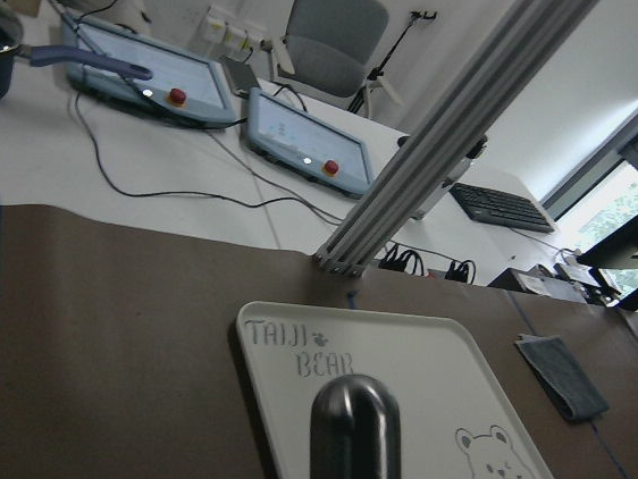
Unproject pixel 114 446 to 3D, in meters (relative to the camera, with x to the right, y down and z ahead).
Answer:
(-0.154, 0.155, 0.393)

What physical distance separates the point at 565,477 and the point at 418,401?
23.8cm

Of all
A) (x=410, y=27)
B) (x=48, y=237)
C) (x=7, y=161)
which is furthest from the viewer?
(x=410, y=27)

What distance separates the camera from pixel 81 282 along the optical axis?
47.8 centimetres

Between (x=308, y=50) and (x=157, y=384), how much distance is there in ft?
6.085

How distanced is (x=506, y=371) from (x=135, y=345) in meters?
0.541

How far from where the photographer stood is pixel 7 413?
14.48 inches

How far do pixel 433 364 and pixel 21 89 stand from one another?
0.694 metres

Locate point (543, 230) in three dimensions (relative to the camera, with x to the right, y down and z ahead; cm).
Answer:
(68.0, -2.6, 160.5)

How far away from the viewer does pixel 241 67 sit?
3.917 ft

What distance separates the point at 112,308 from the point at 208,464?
16.4 cm

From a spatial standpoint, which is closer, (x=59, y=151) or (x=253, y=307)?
(x=253, y=307)

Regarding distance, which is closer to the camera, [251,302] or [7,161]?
[251,302]

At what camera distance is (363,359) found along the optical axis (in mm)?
613

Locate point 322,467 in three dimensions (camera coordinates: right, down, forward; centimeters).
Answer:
(0.1, 5.4, 12.4)

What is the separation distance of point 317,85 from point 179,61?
3.969 ft

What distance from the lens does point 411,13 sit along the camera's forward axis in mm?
2708

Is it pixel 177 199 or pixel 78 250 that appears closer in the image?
pixel 78 250

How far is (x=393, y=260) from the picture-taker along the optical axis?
2.862ft

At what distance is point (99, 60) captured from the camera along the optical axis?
80.8 centimetres

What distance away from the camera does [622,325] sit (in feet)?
3.772

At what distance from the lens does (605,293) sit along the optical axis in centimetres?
142.0

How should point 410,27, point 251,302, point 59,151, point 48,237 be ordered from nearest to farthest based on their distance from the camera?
point 48,237 → point 251,302 → point 59,151 → point 410,27
